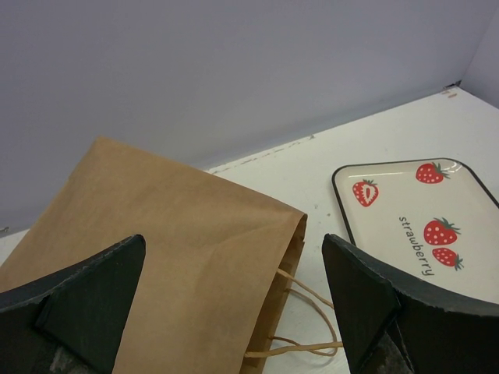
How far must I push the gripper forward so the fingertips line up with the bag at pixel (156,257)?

About 7.8 cm.

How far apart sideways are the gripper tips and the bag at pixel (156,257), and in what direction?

9.4 cm left, approximately.

